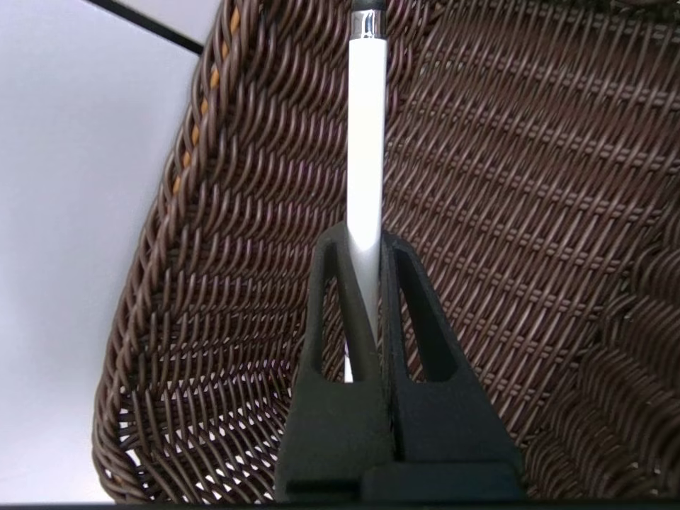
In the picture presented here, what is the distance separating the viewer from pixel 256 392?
0.249 meters

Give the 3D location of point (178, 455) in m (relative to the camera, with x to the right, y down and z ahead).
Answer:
(-0.074, 0.092, 0.206)

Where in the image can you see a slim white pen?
[365, 142]

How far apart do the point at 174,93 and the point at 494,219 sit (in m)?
0.145

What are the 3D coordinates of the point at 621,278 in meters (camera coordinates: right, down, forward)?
(0.113, 0.009, 0.184)

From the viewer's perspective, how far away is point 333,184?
228mm

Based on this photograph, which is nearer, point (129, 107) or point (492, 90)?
point (129, 107)

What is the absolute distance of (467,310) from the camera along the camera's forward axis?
214 mm

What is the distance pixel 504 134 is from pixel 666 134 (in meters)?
0.061

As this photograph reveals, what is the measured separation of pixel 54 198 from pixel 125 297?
0.051 metres

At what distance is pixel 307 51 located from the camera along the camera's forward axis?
0.187 m

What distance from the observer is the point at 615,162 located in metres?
0.186

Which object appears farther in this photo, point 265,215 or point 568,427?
point 265,215

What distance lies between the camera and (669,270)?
0.525 ft

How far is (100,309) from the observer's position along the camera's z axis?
188 mm

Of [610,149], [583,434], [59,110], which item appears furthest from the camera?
[610,149]

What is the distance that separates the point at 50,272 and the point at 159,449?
9.4 cm

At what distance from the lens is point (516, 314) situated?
20.4cm
